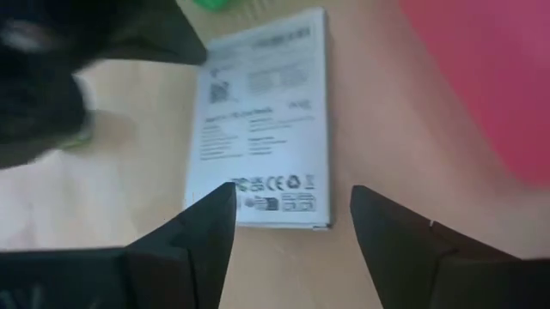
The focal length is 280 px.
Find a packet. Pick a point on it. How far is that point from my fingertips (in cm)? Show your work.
Where the fingertips would meet: pixel (301, 200), depth ≈ 10.9 cm
Packet: pixel (261, 112), depth ≈ 15.2 cm
Forward = object depth − fingertip depth = 15.2 − 10.9 = 4.3 cm
Right of the fingertips ≈ -1.8 cm
Down from the fingertips ≈ -4.1 cm
Total distance = √(forward² + right² + down²) = √(4.3² + (-1.8)² + (-4.1)²) = 6.2 cm
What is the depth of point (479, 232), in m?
0.121
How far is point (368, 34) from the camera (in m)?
0.156
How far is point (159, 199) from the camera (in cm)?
18.2
